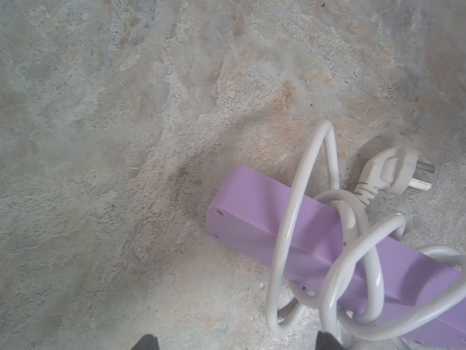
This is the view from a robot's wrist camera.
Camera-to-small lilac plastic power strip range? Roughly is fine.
Approx. 6 inches.

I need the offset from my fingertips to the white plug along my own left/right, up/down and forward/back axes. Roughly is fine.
Right: 5 inches, then up: 0 inches, then forward: 5 inches.

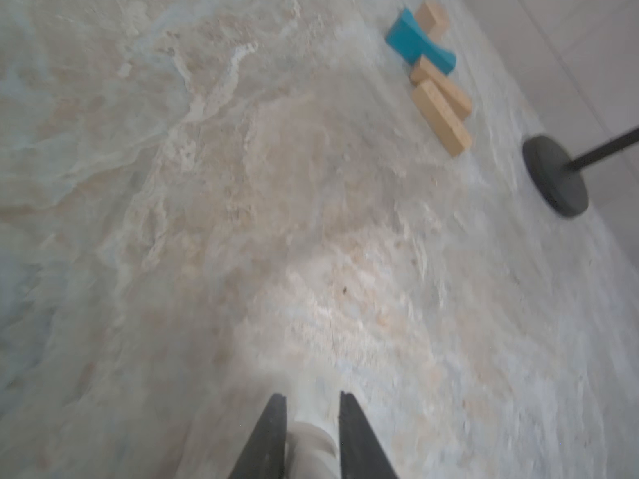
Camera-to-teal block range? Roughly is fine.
Approx. 11 inches.

